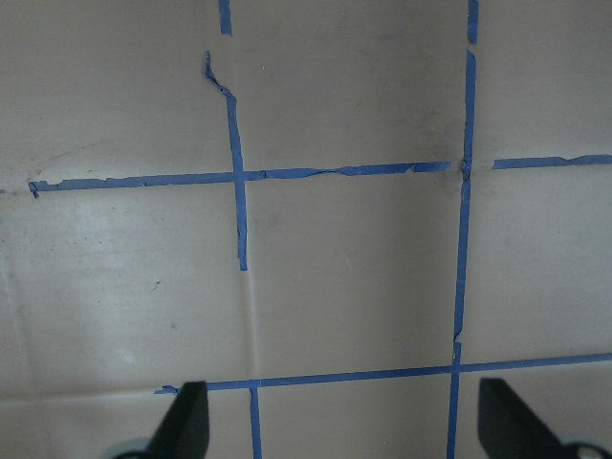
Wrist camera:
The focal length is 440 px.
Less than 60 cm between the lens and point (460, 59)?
yes
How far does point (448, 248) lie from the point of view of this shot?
48.6 cm
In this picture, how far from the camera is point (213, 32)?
41.7 cm
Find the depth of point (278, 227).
46.7 cm
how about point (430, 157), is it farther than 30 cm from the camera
yes
